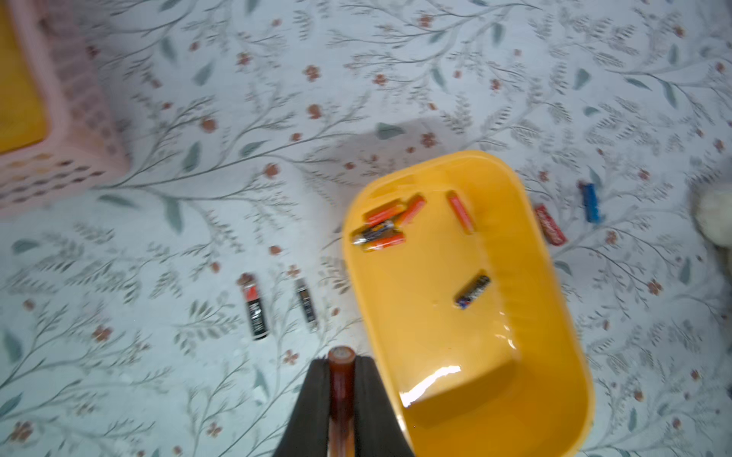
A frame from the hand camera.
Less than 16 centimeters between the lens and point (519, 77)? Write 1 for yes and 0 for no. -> 0
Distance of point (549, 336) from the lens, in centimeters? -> 23.2 centimeters.
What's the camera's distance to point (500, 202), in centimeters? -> 23.4 centimeters.
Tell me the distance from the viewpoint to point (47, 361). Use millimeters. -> 218 millimeters.
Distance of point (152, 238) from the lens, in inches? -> 9.3 inches.
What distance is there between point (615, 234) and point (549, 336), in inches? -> 6.1 inches.
